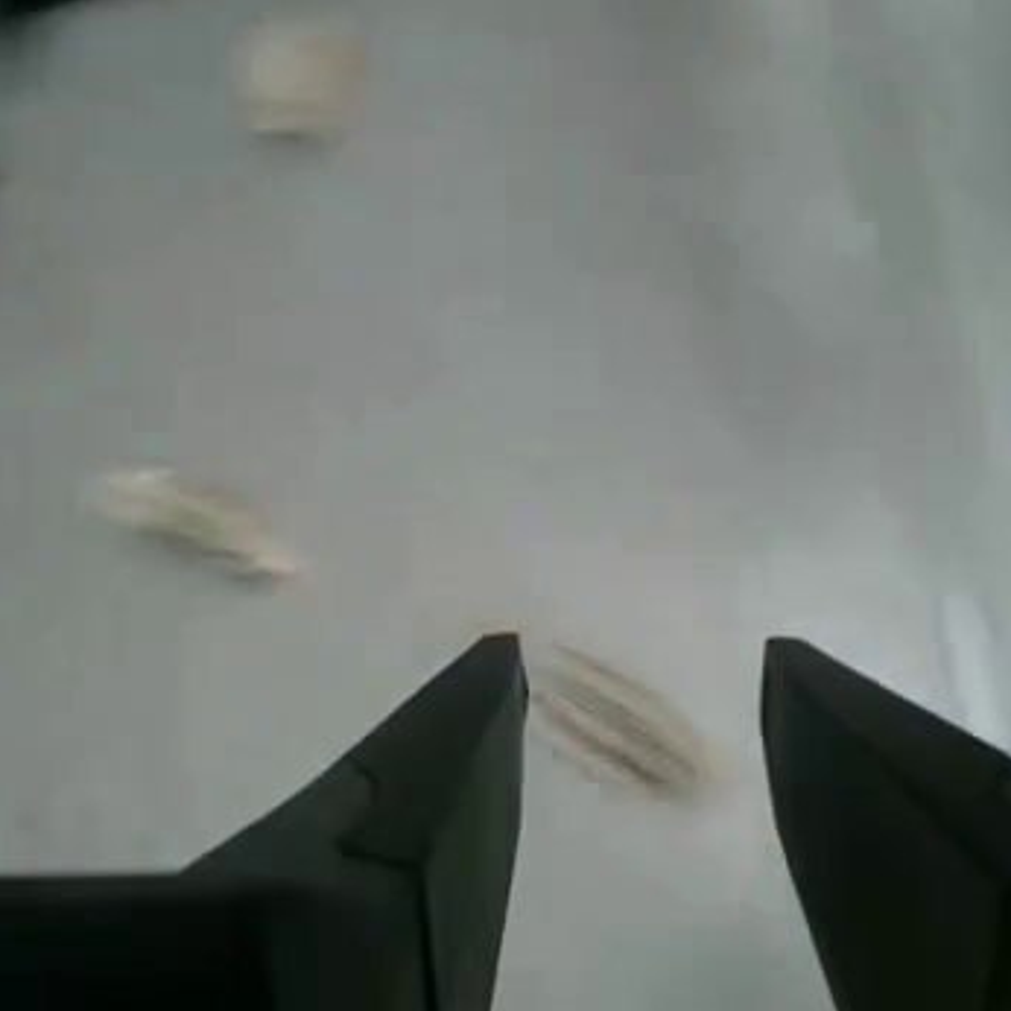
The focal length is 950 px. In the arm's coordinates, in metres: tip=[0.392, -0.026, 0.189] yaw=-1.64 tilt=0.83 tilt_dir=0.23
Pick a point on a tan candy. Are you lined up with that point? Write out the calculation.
Tan candy: at (620, 717)
Where the gripper would land if it went straight down: (790, 839)
Gap right in the image: about -0.049 m
Gap up in the image: about 0.039 m
Image right, in the arm's axes = (cos(yaw), sin(yaw)) = (cos(-1.64), sin(-1.64)) = (-0.069, -0.998)
Image up, in the arm's axes = (-sin(yaw), cos(yaw)) = (0.998, -0.069)
Move = gap right * image right + gap up * image up = -0.049 * (-0.069, -0.998) + 0.039 * (0.998, -0.069) = (0.042, 0.046) m
Goal = tip + move = (0.392, -0.026) + (0.042, 0.046) = (0.434, 0.020) m
Length of the move = sqrt(0.042^2 + 0.046^2) = 0.062 m
Lined up (within 0.02 m)? 0.062 >= 0.02, so no
